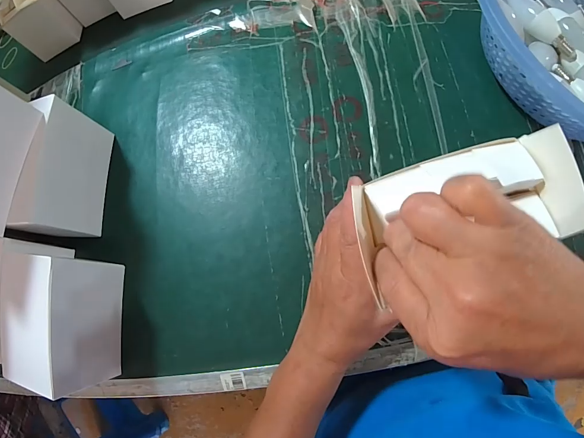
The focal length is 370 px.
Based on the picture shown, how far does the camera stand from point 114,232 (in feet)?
1.184

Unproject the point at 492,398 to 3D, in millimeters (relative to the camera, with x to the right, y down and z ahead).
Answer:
(168, 155, 251)

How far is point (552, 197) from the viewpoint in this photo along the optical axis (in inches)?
7.35

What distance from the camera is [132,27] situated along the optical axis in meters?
0.423

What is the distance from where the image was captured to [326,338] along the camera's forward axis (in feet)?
0.890

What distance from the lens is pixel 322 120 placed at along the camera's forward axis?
35.0 cm

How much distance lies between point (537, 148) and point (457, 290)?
138 mm

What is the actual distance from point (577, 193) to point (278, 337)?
270 mm

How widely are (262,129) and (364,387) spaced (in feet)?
0.974

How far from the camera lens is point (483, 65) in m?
0.337

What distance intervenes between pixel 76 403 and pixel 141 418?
1.344 ft

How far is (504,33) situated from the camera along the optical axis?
236 mm

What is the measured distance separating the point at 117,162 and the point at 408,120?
31.5 cm

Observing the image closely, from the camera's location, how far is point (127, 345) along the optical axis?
0.342 metres

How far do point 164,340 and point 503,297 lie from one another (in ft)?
1.039

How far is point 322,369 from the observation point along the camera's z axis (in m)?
0.272

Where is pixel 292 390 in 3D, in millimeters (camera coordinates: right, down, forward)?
(-4, 137, 269)

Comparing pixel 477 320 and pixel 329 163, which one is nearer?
pixel 477 320

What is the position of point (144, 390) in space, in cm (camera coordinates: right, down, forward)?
(-16.0, 17.1, 32.7)
